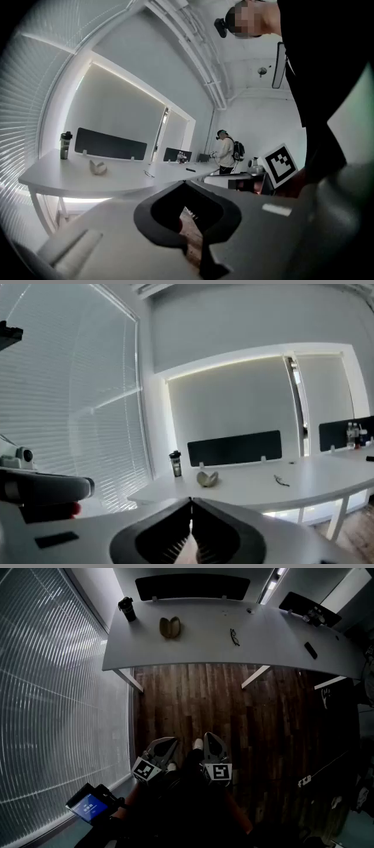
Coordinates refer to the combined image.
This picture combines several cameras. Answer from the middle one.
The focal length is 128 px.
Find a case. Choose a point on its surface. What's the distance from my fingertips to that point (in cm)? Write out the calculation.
Where the fingertips would meet: at (184, 494), depth ≈ 10.7 cm
Case: at (208, 480), depth ≈ 78.7 cm
Ahead = object depth - fingertip depth = 78.7 - 10.7 = 68.0 cm
Right of the fingertips ≈ 11.2 cm
Down from the fingertips ≈ 24.0 cm
Total distance = sqrt(ahead^2 + right^2 + down^2) = sqrt(68.0^2 + 11.2^2 + 24.0^2) = 73.0 cm
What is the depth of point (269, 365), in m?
1.099
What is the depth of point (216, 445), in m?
1.107
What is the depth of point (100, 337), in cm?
72.5
